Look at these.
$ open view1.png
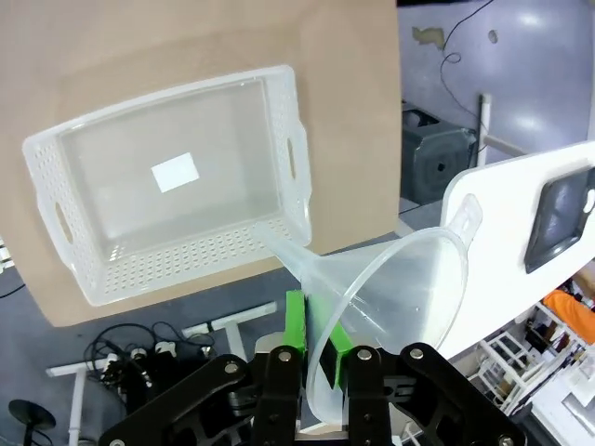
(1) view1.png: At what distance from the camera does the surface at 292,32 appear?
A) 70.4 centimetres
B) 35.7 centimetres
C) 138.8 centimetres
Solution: B
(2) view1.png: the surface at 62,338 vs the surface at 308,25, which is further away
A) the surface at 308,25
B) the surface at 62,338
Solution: B
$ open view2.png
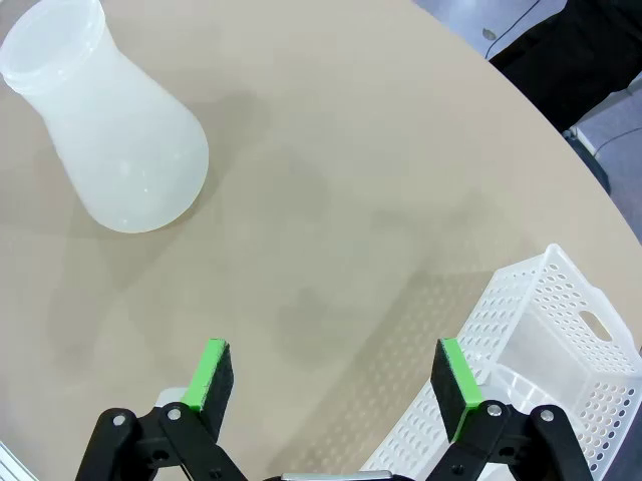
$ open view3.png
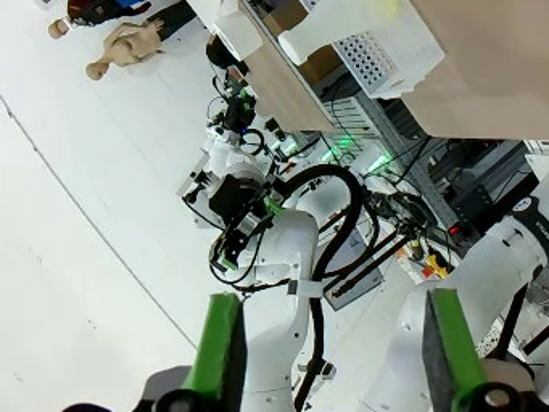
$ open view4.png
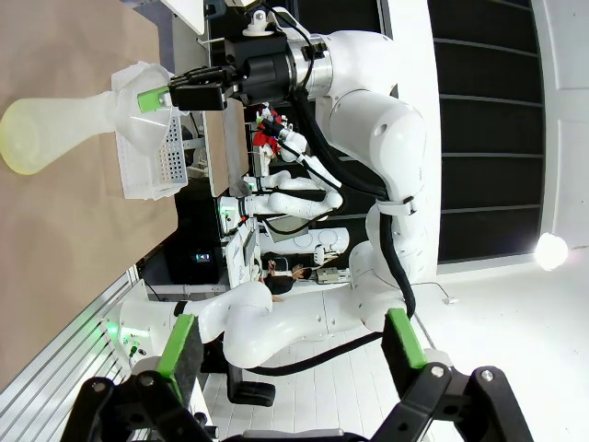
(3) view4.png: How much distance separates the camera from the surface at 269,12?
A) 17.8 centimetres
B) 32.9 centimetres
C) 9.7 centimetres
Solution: B
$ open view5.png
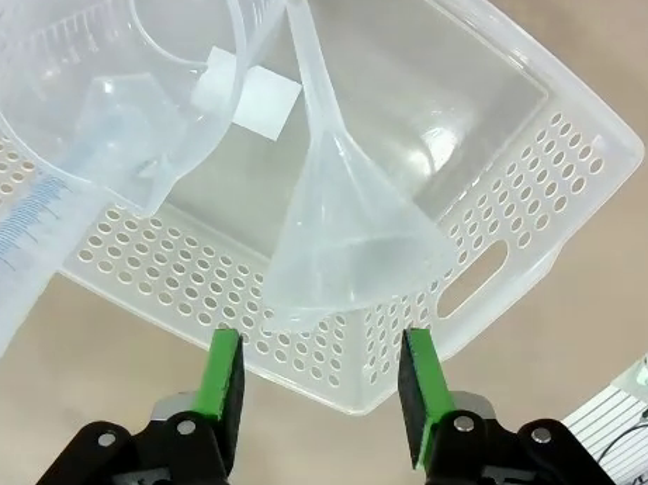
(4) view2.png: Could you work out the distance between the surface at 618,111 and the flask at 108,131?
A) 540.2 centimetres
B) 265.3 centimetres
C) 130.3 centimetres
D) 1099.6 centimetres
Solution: B
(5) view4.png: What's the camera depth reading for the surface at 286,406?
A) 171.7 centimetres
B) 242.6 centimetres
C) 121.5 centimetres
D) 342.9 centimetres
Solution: B
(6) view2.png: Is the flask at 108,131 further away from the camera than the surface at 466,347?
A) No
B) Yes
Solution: A
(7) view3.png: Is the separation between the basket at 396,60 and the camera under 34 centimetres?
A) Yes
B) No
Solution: B
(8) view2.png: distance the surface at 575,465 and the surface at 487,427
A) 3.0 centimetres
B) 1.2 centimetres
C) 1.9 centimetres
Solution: A
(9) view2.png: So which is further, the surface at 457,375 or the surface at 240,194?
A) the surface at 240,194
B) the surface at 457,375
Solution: A
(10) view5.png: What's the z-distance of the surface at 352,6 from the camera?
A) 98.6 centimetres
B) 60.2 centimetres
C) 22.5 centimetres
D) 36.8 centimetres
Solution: C
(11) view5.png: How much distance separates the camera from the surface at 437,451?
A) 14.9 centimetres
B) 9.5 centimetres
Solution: B
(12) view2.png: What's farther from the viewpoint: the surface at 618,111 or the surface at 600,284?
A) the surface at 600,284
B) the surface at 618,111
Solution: B
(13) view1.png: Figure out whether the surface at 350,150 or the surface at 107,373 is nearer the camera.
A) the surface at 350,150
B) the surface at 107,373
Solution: A
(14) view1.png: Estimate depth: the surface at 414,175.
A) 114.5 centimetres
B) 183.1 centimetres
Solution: A
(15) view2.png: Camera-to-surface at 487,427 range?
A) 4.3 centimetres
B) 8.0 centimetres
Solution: B
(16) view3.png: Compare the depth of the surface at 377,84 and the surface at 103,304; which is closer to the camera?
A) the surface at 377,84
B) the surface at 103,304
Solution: A
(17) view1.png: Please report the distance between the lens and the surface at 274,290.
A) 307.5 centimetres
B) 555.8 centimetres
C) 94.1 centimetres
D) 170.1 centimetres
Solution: D
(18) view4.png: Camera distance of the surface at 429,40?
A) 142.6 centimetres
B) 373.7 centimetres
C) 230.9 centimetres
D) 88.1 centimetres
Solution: B
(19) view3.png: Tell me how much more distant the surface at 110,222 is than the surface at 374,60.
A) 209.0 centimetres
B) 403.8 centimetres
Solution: B
